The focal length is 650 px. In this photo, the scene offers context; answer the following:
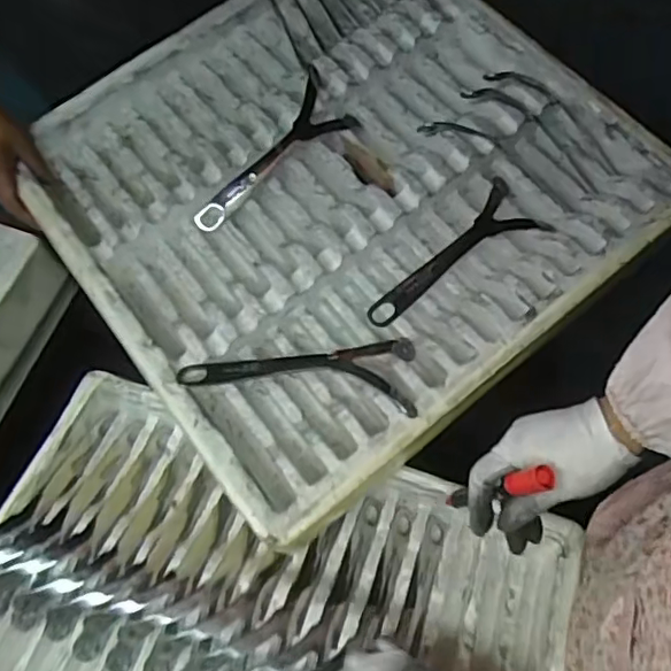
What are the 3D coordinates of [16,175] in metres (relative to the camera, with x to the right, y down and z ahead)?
(-0.349, -0.176, 0.712)

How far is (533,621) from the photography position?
2.034ft

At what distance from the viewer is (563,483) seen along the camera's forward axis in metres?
0.456

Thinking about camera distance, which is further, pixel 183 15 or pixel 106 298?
pixel 183 15

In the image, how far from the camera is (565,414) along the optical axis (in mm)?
476

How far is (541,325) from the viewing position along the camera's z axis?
586 mm

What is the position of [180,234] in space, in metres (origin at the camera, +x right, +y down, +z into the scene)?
(-0.167, -0.109, 0.700)

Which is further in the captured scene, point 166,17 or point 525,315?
point 166,17

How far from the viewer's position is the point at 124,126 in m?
0.771

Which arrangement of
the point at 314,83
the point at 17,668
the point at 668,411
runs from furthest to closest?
the point at 314,83 → the point at 17,668 → the point at 668,411

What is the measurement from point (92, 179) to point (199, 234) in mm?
176

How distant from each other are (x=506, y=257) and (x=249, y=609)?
0.427 metres

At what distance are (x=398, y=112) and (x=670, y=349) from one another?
0.433 meters

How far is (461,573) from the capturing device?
0.653m

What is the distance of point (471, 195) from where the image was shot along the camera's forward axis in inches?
27.40

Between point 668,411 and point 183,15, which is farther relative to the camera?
point 183,15

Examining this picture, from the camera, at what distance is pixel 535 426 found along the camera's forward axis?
478 mm

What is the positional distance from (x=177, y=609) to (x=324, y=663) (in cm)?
14.1

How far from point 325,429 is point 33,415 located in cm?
66.1

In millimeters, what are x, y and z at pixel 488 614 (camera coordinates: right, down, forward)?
(151, 272, 641)

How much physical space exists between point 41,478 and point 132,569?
136mm

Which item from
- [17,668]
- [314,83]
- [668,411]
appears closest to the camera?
[668,411]

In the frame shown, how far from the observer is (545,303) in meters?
0.594
